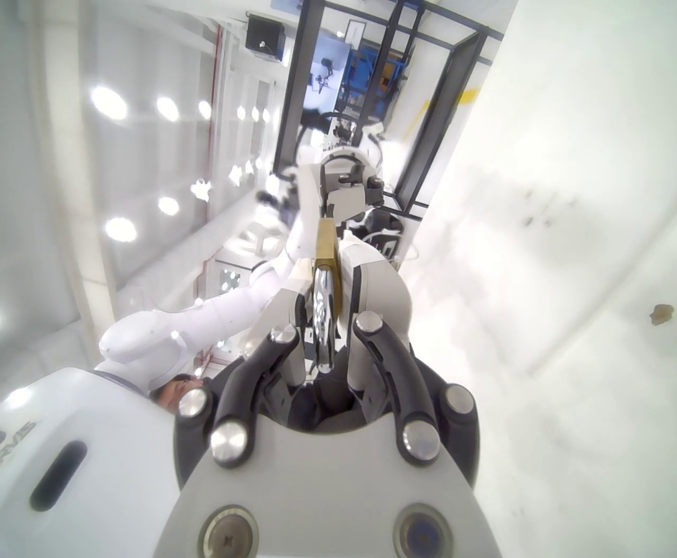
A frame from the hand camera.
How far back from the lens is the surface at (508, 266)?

27.6 centimeters

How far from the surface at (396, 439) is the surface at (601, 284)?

21.9 centimeters

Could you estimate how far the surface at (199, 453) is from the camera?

6.3 centimeters

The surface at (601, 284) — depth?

18.0 centimeters

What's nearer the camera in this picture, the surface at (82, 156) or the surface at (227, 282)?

the surface at (82, 156)

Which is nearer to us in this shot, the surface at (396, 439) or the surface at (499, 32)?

the surface at (396, 439)

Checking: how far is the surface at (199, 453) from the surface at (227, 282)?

629.6 centimeters

